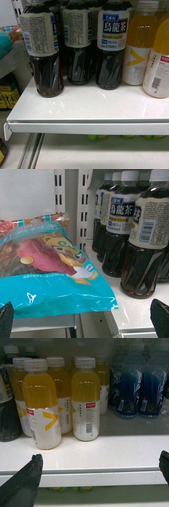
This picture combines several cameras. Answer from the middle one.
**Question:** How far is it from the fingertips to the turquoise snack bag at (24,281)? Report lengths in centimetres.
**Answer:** 11.8

